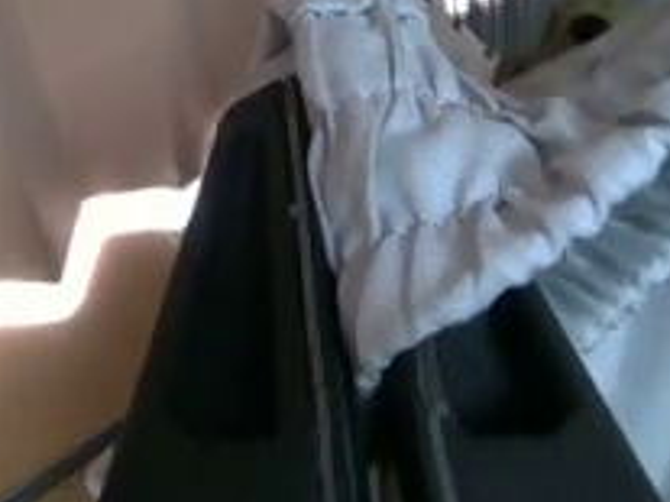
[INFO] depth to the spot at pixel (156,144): 116 cm
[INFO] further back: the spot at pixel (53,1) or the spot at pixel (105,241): the spot at pixel (105,241)
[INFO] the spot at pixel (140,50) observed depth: 106 cm
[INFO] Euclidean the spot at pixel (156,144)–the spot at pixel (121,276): 16 cm
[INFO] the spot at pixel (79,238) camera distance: 116 cm
